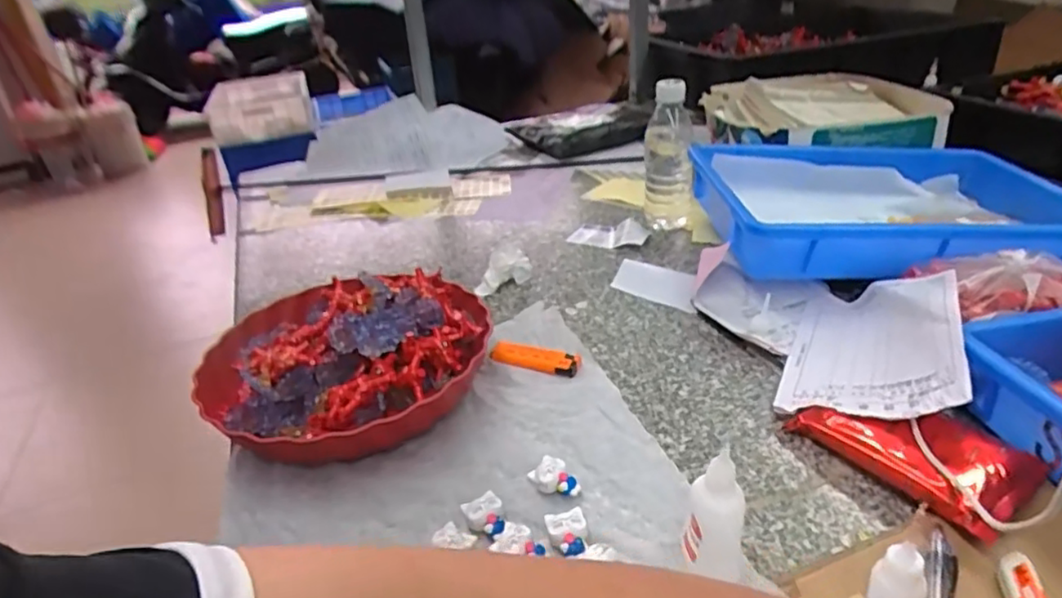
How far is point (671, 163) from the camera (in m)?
0.758
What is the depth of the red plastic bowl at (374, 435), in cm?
54.6
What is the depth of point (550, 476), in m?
0.438
